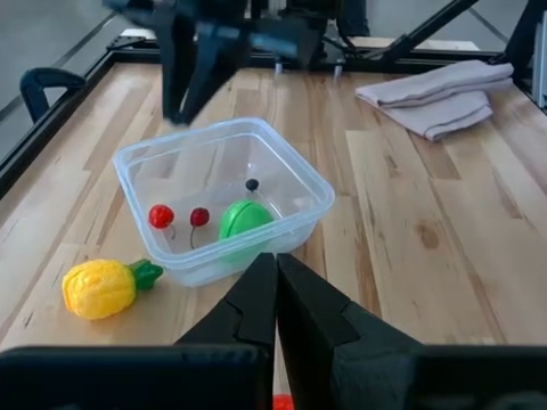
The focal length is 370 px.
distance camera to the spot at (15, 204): 39.1 cm
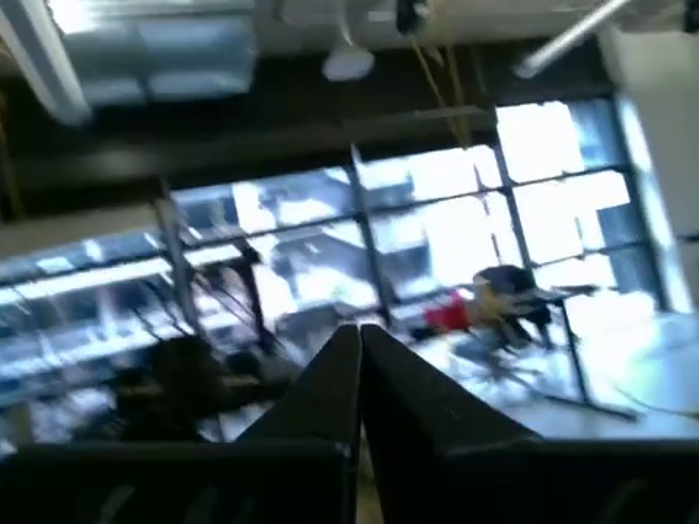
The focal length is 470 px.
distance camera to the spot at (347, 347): 9.1 cm
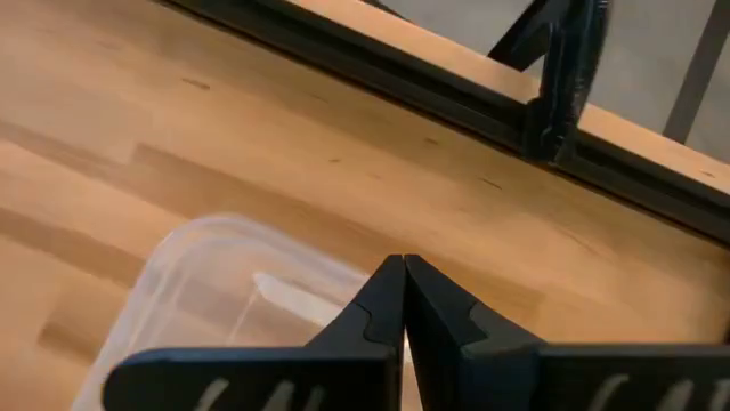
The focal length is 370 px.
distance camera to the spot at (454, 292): 7.8 cm
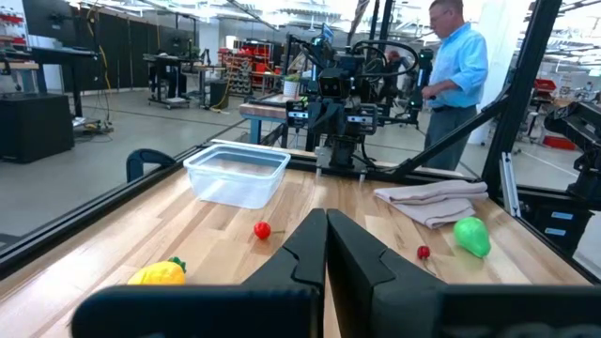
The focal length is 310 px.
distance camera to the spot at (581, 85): 422.7 cm
